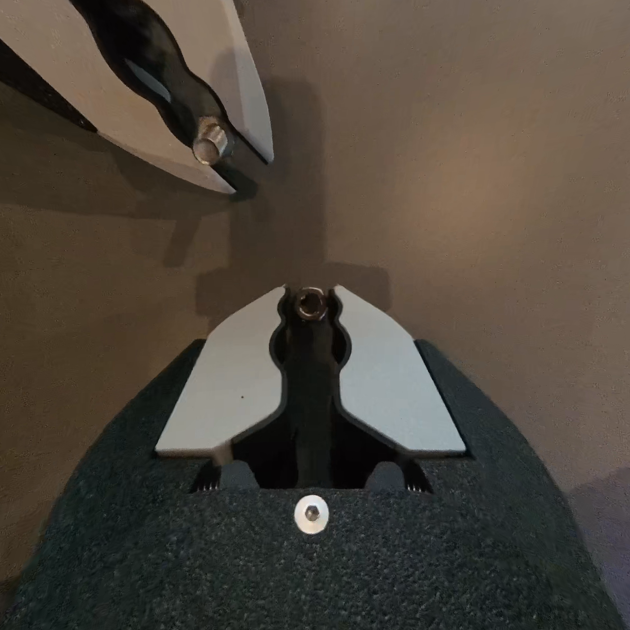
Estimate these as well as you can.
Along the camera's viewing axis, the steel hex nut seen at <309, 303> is 145 mm out.
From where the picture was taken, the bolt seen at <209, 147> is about 100 mm away.
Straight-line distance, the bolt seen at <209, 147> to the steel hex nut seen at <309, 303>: 77 mm.
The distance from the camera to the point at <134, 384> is 141 mm.
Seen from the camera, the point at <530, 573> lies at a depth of 42 mm.
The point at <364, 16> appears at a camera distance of 162 mm.
